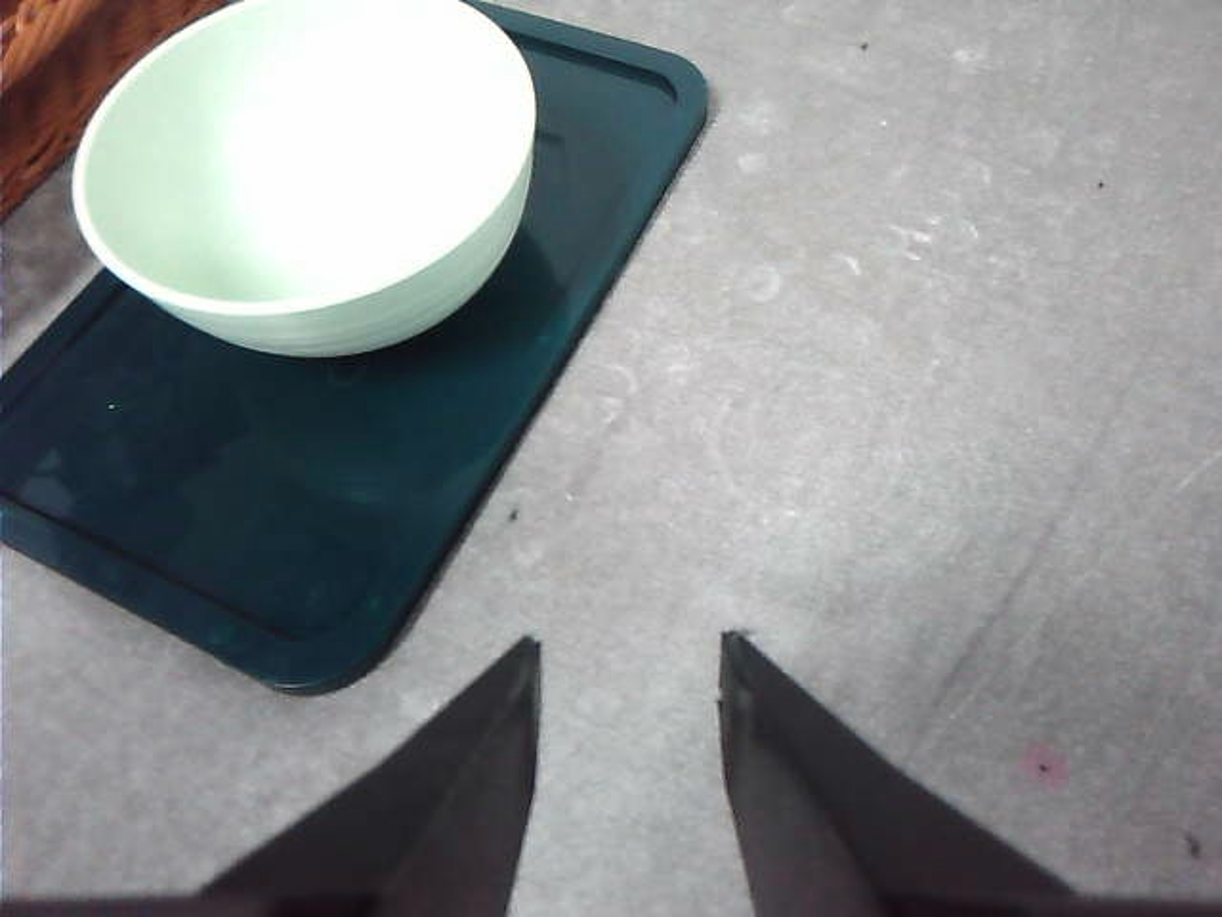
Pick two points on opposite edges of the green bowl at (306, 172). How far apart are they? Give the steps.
True size ≈ 12.2 cm
Edge pixels: (73, 178), (529, 178)
Apparent size = 529 − 73 = 456 px
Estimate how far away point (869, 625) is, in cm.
24.0
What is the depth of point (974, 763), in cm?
22.3
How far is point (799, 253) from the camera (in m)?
0.302
